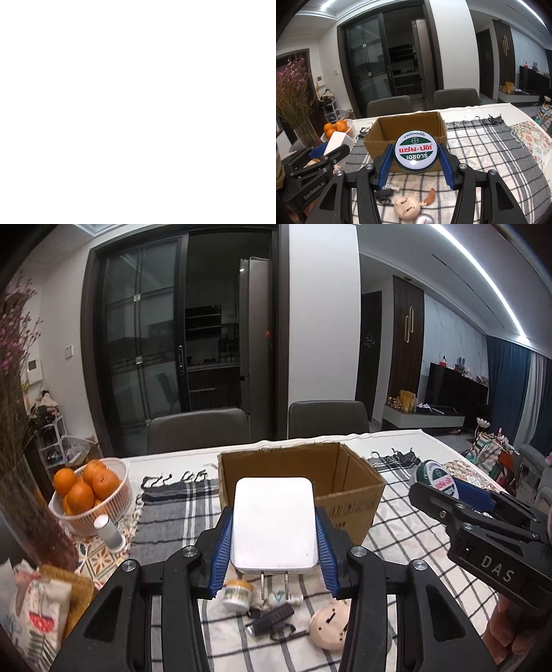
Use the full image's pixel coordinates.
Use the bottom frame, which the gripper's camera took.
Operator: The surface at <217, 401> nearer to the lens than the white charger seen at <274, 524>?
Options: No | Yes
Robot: No
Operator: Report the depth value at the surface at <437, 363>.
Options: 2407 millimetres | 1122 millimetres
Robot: 2407 millimetres
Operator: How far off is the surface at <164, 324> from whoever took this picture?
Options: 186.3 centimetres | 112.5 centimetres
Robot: 112.5 centimetres
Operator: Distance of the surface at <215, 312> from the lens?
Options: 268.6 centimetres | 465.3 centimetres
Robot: 268.6 centimetres
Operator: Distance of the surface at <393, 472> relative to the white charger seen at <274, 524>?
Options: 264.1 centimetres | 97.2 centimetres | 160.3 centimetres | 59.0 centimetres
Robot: 59.0 centimetres
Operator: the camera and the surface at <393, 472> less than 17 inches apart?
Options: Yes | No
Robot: No
